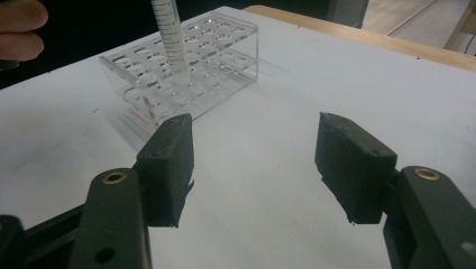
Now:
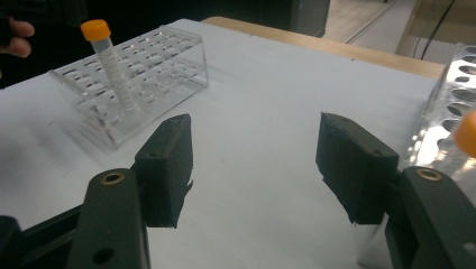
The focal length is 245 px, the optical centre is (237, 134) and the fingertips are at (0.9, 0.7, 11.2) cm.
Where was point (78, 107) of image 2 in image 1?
[124, 95]
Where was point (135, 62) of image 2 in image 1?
[187, 50]
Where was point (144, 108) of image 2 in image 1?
[193, 101]
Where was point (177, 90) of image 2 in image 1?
[227, 83]
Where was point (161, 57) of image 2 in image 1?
[214, 47]
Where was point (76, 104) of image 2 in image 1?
[123, 93]
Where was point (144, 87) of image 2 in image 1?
[192, 79]
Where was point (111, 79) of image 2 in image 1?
[162, 68]
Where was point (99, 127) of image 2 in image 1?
[146, 119]
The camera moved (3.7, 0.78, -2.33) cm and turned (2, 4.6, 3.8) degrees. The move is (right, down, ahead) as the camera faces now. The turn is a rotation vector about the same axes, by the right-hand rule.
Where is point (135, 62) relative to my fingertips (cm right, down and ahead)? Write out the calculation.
Same point in image 1: (187, 50)
Lens distortion: small
With the camera's turn undone = (187, 50) rotated by (-2, -4.6, -3.8) degrees = (162, 62)
Disparity in x = 162 - 135 = 27 px
Pixels from centre = 162 - 237 = -75 px
Depth = (focal length * move right - pixels from centre * move ahead) / disparity = (245 * 3.7 - (-75) * (-2.33)) / 27 = (906.5 - 174.75) / 27 = 731.75 / 27 = 27.1 cm
Right of the camera ~ -11.4 cm
Down from the camera ~ -8.1 cm
Offset = (right, down, depth) - fingertips = (-11.4, -8.1, 27.1) - (0.9, 0.7, 11.2) = (-12.3, -8.8, 15.9) cm
Would closing now pinch that exact spot? no
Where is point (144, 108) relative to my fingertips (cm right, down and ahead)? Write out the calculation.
Same point in image 1: (193, 101)
Lens distortion: small
With the camera's turn undone = (193, 101) rotated by (-2, -4.6, -3.8) degrees = (171, 113)
Disparity in x = 171 - 144 = 27 px
Pixels from centre = 171 - 237 = -66 px
Depth = (focal length * move right - pixels from centre * move ahead) / disparity = (245 * 3.7 - (-66) * (-2.33)) / 27 = (906.5 - 153.78) / 27 = 752.72 / 27 = 27.9 cm
Right of the camera = (x - centre x) * depth / focal length = (144 - 237) * 27.9 / 245 = -10.6 cm
Down from the camera = (y - centre y) * depth / focal length = (108 - 134) * 27.9 / 245 = -3.0 cm
Offset = (right, down, depth) - fingertips = (-10.6, -3.0, 27.9) - (0.9, 0.7, 11.2) = (-11.5, -3.7, 16.7) cm
Would closing now pinch that exact spot? no
